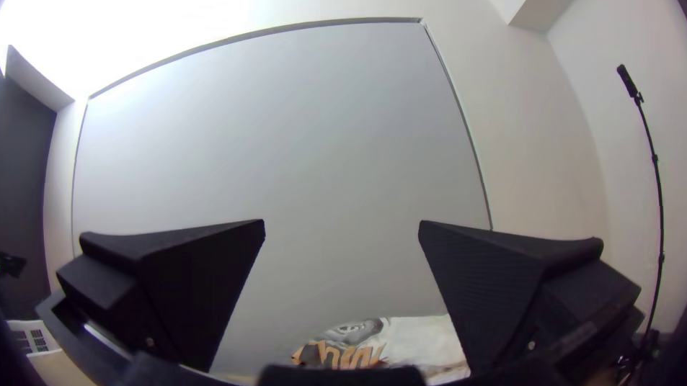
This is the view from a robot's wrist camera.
The range from the camera to pixel (409, 194) is seven hundred fifty-five millimetres.
Of the printed shirt near (423, 341) and pixel (413, 253), the more distant from the viewpoint is pixel (413, 253).
Seen from the camera, pixel (393, 131) lies at a depth of seven hundred eighty-one millimetres.
Measured from the camera, pixel (249, 292) is six hundred ninety-one millimetres away.
Looking through the camera, pixel (406, 304) is about seven hundred five millimetres away.
From the printed shirt near (423, 341) to pixel (406, 304) it is three hundred forty-nine millimetres.
Measured from the camera, pixel (456, 102) is eight hundred fifteen millimetres away.
distance from pixel (413, 253) to pixel (249, 292) is roughly five hundred nineteen millimetres
